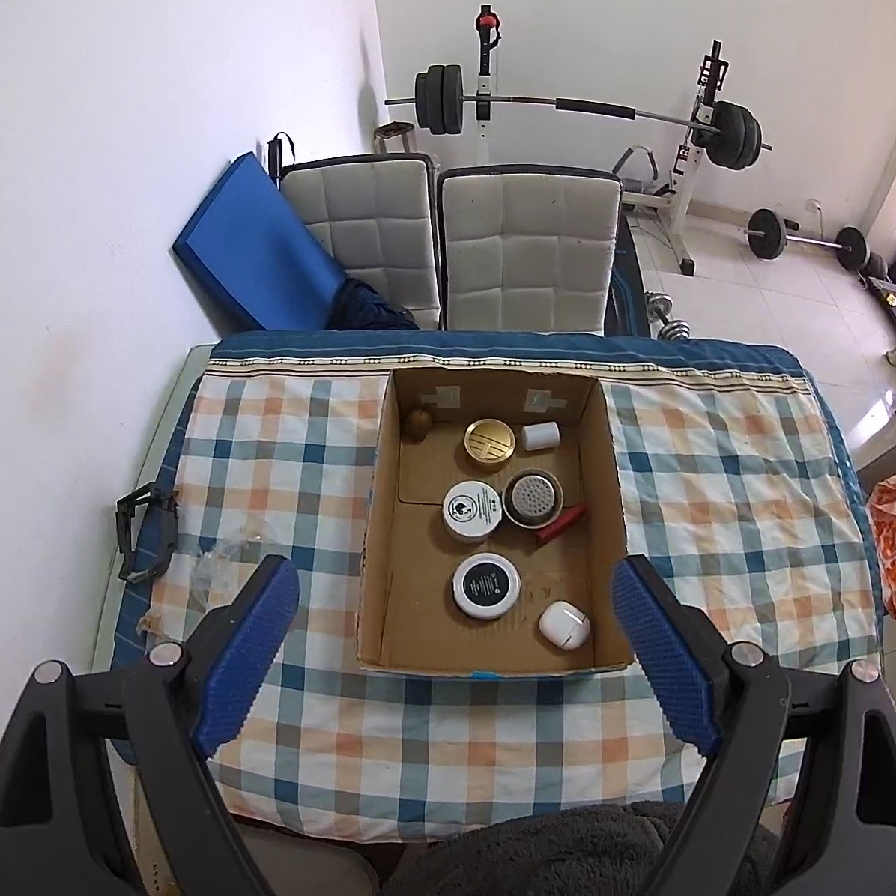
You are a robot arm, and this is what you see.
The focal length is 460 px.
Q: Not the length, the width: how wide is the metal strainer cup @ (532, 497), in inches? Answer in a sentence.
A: The real-world width of the metal strainer cup @ (532, 497) is close to 2.9 inches.
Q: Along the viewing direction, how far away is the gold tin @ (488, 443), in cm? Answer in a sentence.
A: The distance between the lens and the gold tin @ (488, 443) is 59.1 centimetres.
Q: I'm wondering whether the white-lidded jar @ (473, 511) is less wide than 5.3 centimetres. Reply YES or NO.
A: NO
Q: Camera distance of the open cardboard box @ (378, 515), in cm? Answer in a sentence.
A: The open cardboard box @ (378, 515) appears at a camera distance of 49.7 centimetres.
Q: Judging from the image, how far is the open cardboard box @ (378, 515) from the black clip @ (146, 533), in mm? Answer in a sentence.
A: The Euclidean distance from the open cardboard box @ (378, 515) to the black clip @ (146, 533) measures 393 millimetres.
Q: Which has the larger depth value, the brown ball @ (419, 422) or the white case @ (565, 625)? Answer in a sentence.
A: From the camera's viewpoint, the farther of the brown ball @ (419, 422) and the white case @ (565, 625) is the brown ball.
